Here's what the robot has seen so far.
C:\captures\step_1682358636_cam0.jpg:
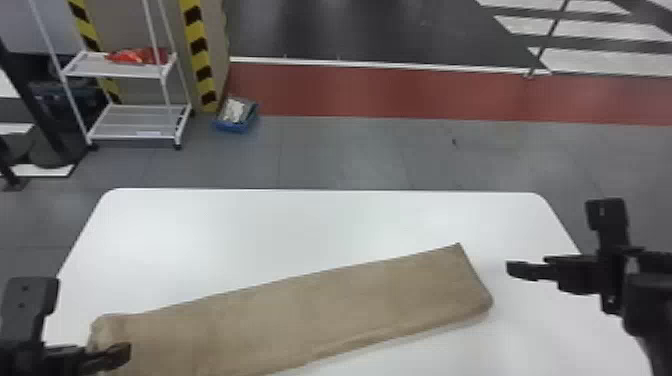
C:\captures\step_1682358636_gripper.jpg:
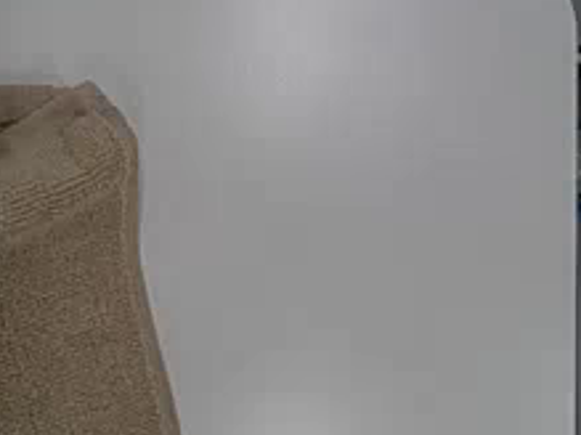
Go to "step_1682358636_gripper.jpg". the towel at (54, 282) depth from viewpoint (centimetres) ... 22.7
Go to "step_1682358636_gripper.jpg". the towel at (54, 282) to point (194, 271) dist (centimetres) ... 7.0
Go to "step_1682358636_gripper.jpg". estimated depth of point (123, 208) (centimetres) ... 24.0
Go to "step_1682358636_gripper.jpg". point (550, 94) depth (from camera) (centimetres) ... 44.8
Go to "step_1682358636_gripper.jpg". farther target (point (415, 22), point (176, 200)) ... point (415, 22)
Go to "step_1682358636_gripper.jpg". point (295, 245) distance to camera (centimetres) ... 31.1
